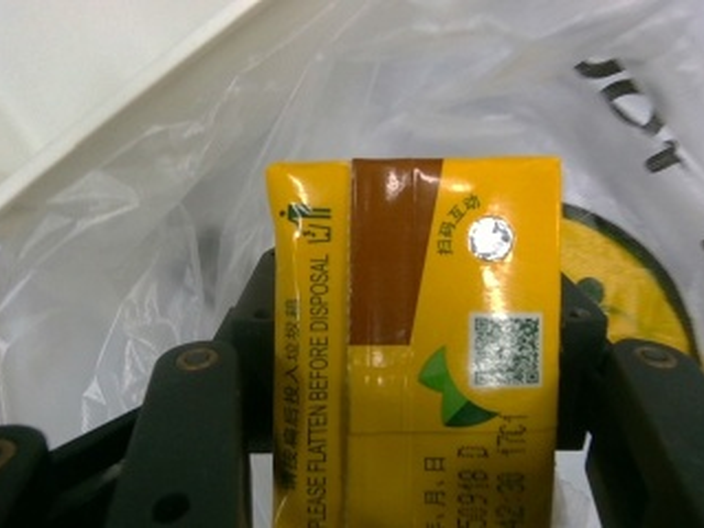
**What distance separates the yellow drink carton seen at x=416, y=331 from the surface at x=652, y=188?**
15.7 cm

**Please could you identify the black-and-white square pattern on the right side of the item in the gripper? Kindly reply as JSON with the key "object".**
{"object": "QR code"}

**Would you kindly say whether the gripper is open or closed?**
The gripper is closed around an object.

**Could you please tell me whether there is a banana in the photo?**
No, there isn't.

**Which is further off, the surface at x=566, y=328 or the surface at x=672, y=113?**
The surface at x=672, y=113

